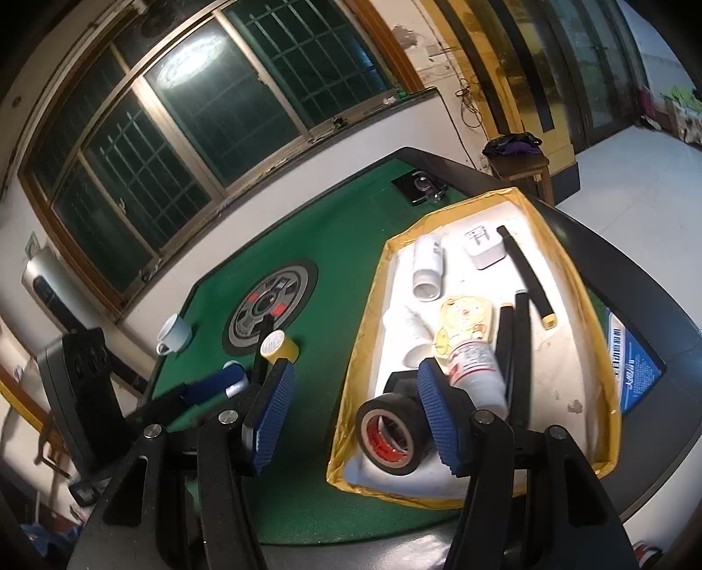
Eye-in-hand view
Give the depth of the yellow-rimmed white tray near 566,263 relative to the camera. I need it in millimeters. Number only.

157

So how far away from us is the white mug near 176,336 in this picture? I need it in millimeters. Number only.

531

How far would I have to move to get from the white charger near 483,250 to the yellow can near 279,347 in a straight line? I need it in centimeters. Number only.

25.1

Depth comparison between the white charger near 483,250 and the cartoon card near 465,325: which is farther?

white charger

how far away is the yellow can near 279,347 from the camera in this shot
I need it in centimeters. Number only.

30.9

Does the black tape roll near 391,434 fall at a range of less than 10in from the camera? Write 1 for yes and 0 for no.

1

